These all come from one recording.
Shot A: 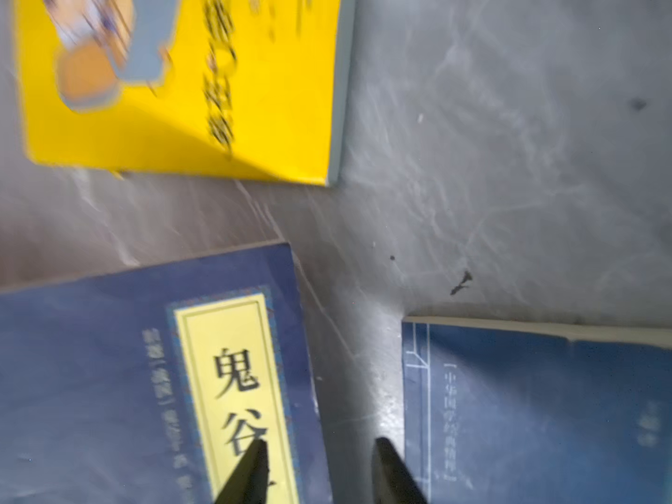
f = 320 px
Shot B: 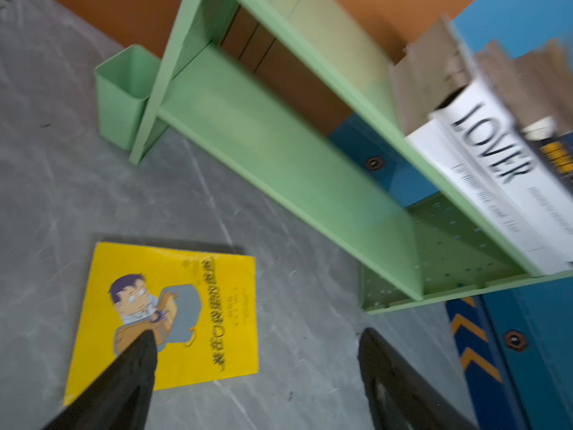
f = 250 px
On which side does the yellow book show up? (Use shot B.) Left.
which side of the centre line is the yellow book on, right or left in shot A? Left.
